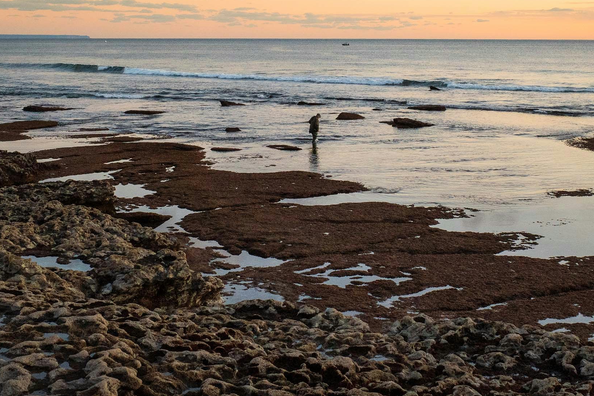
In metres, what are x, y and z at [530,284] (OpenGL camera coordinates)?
(3.57, -1.30, -9.74)

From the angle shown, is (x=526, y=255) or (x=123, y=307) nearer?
(x=123, y=307)

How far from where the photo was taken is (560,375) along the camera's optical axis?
6.57m

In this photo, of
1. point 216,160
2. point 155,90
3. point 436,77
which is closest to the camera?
point 216,160

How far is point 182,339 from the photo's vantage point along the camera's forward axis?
661 cm

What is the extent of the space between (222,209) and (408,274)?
17.7 ft

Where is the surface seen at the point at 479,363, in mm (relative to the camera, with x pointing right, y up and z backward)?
(1917, -1719, -6778)

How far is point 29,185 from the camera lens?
14903 millimetres

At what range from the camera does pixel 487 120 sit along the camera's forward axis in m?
33.3

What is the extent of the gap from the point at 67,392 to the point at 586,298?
23.4 ft

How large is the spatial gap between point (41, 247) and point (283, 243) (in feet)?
13.5

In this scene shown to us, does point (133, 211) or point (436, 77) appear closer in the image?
point (133, 211)

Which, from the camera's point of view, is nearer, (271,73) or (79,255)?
(79,255)

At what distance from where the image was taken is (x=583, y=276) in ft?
32.9

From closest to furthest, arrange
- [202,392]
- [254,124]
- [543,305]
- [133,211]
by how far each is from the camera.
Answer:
[202,392] → [543,305] → [133,211] → [254,124]

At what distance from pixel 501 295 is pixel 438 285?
0.94 m

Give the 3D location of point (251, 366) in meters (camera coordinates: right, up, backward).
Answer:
(-0.42, -1.57, -6.19)

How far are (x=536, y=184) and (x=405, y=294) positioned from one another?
913cm

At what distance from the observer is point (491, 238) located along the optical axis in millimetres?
12088

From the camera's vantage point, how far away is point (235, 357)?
638 centimetres

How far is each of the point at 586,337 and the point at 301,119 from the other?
86.4 ft

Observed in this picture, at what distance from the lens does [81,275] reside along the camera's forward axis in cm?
886

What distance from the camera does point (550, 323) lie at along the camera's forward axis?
8.48 meters
